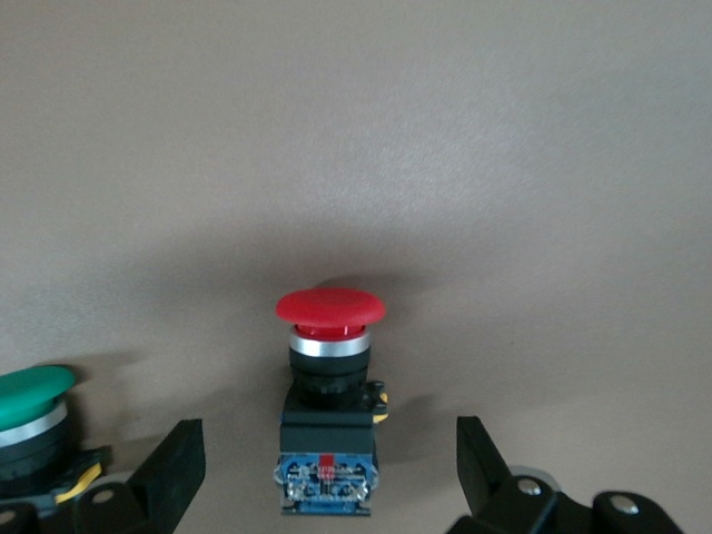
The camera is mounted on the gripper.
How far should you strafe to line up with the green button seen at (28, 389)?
Just about 11.2 centimetres to the left.
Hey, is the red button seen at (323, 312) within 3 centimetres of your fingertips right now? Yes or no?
No.
